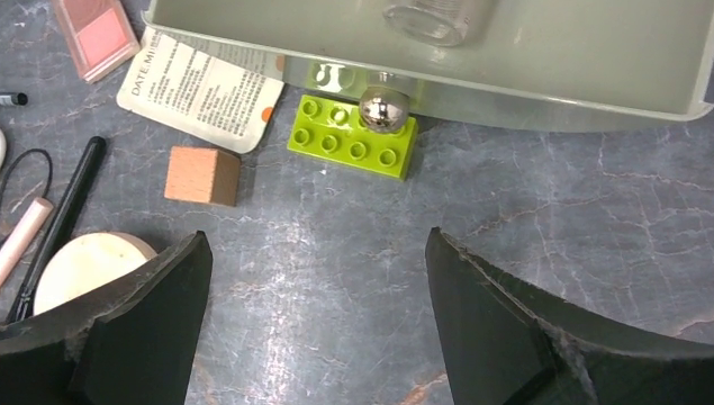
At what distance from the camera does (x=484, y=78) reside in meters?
0.248

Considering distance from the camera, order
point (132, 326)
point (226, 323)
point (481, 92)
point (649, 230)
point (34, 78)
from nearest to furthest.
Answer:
point (132, 326)
point (481, 92)
point (649, 230)
point (226, 323)
point (34, 78)

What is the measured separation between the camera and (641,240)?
23.8 centimetres

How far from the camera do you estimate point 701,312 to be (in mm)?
230

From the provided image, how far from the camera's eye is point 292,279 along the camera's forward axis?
0.898 ft

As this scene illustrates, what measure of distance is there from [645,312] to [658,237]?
3.5 cm

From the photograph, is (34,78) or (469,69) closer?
(469,69)

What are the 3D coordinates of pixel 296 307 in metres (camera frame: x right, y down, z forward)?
(-0.034, 0.059, 0.272)

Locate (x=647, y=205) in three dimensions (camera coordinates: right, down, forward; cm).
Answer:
(13.7, 0.1, 23.9)

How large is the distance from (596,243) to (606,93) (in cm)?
7.8

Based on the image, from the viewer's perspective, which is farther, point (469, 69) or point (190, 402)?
point (190, 402)

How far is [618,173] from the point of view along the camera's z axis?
0.243m

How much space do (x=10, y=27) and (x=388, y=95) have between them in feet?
1.037

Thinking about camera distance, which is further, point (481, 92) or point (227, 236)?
point (227, 236)

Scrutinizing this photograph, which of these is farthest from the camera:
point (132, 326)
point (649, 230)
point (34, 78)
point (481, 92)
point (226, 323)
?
point (34, 78)

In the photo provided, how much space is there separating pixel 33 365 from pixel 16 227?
317 mm

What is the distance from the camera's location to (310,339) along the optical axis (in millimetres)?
268

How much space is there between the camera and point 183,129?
294 mm

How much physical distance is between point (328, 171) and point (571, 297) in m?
0.139

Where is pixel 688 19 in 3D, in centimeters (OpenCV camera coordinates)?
(11.1, -6.2, 16.9)

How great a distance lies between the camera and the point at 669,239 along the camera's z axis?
9.27 inches

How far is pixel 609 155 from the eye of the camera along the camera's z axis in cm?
24.4

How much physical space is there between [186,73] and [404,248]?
6.82 inches
